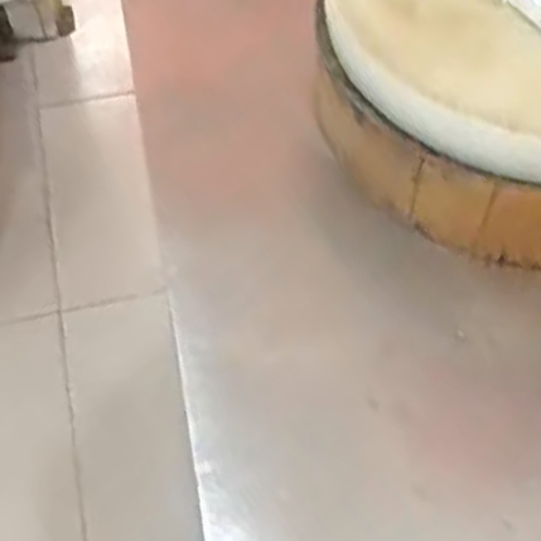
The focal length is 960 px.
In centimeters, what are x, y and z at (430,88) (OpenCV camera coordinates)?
(11.0, -12.5, 65.8)

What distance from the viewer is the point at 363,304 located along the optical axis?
0.705 meters

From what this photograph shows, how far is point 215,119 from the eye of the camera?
0.801m

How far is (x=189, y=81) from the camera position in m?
0.815

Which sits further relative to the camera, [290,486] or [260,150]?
[260,150]

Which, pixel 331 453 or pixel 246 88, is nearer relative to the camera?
pixel 331 453

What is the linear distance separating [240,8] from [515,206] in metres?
0.298

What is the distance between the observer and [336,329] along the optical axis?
2.281 ft

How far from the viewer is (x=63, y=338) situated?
1622 millimetres

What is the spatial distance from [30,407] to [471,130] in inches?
46.18

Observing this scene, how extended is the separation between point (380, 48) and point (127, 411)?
100.1 centimetres

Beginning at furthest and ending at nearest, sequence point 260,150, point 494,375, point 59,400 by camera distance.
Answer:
point 59,400
point 260,150
point 494,375

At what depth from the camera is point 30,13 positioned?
6.471ft

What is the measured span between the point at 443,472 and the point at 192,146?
0.337m

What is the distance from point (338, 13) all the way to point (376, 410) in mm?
293

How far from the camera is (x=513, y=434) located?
0.654 meters

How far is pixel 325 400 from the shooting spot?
2.164 ft

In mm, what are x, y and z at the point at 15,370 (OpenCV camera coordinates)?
(-423, 166, 1639)

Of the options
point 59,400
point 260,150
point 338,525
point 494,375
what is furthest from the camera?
point 59,400

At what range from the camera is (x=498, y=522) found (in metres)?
0.613

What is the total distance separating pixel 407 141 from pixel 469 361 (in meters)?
0.162

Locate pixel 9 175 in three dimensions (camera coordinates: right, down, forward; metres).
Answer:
(-0.447, -0.162, 1.695)

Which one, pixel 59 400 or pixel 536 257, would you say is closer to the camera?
pixel 536 257
